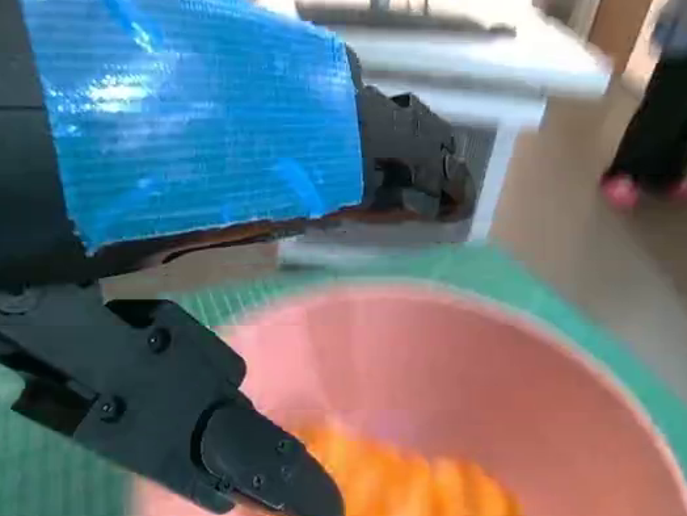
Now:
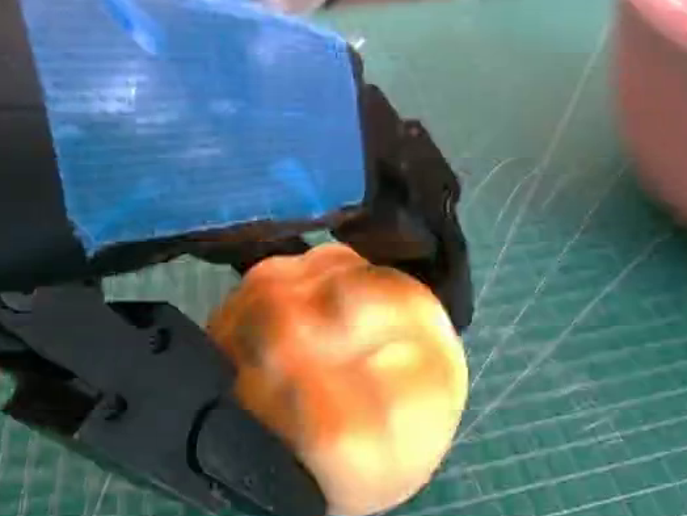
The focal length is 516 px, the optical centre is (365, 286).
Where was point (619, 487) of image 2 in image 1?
out of view
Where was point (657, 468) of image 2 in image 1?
out of view
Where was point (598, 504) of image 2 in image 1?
out of view
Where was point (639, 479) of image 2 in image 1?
out of view
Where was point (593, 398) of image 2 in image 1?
out of view
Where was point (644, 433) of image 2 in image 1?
out of view
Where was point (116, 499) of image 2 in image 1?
out of view
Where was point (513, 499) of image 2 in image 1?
out of view
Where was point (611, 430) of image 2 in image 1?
out of view
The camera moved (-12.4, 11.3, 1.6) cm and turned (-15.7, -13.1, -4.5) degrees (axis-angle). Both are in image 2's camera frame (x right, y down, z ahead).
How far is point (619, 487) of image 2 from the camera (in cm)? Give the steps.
Same point in image 1: out of view, so can't triangulate
Depth ≈ 16.2 cm
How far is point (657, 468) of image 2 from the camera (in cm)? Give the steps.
Same point in image 1: out of view, so can't triangulate
Depth ≈ 16.6 cm
